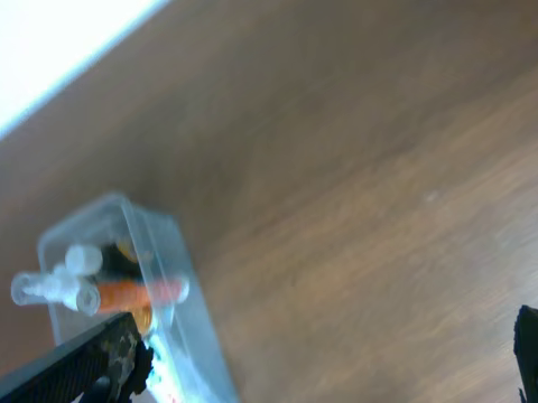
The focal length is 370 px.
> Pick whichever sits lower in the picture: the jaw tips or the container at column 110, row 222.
The jaw tips are lower in the picture.
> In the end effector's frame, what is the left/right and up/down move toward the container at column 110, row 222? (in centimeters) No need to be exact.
Move 24 centimeters to the left and 13 centimeters down.
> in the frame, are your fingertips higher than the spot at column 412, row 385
Yes.
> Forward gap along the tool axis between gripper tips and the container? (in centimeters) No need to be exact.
Approximately 30 centimeters.
